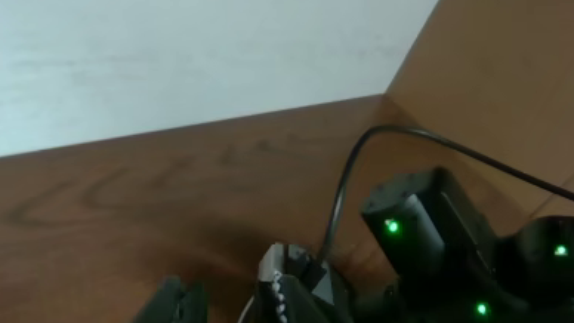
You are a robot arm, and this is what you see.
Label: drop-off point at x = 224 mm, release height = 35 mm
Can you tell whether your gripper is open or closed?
Not clearly visible
Is the white wall near (x=51, y=28) nearer the camera than the spot at pixel (x=540, y=163) is? Return a boolean.
true
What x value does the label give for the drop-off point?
The label gives an x value of 224 mm for the drop-off point.
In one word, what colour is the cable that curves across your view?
Black
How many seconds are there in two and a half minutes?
There are 150 seconds in two and a half minutes.
Which lies at a shorter distance from the camera: the spot at pixel (x=414, y=177) or the spot at pixel (x=178, y=243)?
the spot at pixel (x=414, y=177)
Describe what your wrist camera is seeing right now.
A brown wood-grain surface fills much of the view, with a pale wall behind it and a brown panel on the right. Dark mechanical parts with small glowing green lights are at the lower right. A black cable arches over them, running down to a dark and whitish object near the bottom.
how much further back is the spot at pixel (x=284, y=218) compared to the spot at pixel (x=138, y=310)
roughly 0.208 meters
I'm checking: the spot at pixel (x=123, y=268) further than 1 meter from the camera? Return a boolean.
false
